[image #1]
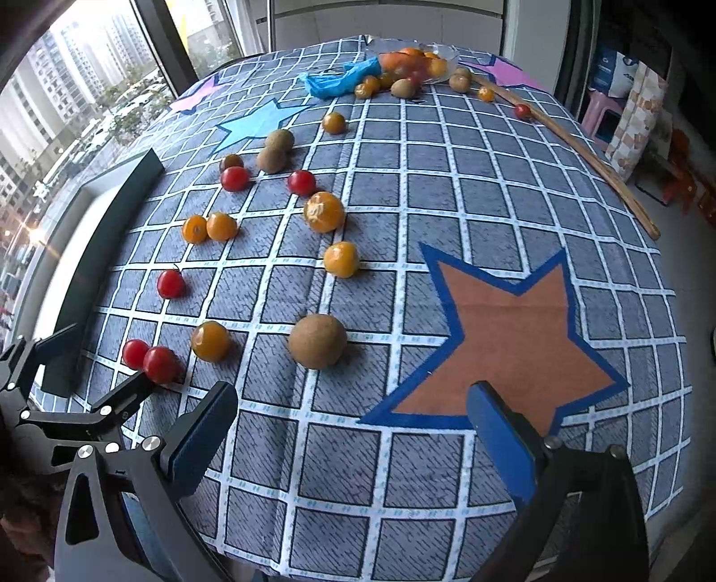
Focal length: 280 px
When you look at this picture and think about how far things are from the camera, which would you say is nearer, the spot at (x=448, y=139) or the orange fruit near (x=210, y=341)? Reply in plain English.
Between the orange fruit near (x=210, y=341) and the spot at (x=448, y=139), the nearer to the camera turns out to be the orange fruit near (x=210, y=341).
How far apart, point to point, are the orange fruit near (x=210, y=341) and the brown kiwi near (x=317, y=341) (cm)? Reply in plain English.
The direct distance between the orange fruit near (x=210, y=341) and the brown kiwi near (x=317, y=341) works out to 5.9 centimeters.
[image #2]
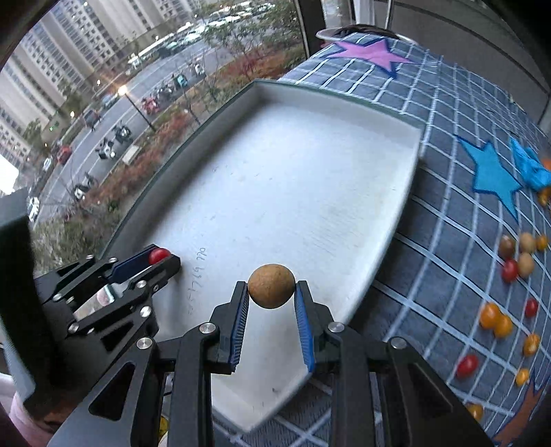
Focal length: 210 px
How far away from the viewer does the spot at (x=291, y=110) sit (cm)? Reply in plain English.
The distance from the camera to the spot at (x=291, y=110) is 22.6 centimeters.
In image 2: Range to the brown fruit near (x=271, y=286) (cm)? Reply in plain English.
The z-distance from the camera to the brown fruit near (x=271, y=286) is 11.0 centimeters.
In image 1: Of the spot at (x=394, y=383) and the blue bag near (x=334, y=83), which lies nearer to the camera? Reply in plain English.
Out of the spot at (x=394, y=383) and the blue bag near (x=334, y=83), closest to the camera is the spot at (x=394, y=383).
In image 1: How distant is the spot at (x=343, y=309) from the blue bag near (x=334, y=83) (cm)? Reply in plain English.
The actual distance between the blue bag near (x=334, y=83) and the spot at (x=343, y=309) is close to 27.5 centimeters.
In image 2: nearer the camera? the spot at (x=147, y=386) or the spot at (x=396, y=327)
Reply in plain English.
Comparing the spot at (x=147, y=386) and the spot at (x=396, y=327), the smaller distance from the camera belongs to the spot at (x=147, y=386).
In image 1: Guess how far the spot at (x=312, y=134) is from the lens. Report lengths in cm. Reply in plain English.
In camera coordinates, the spot at (x=312, y=134) has a depth of 22.4 centimeters.
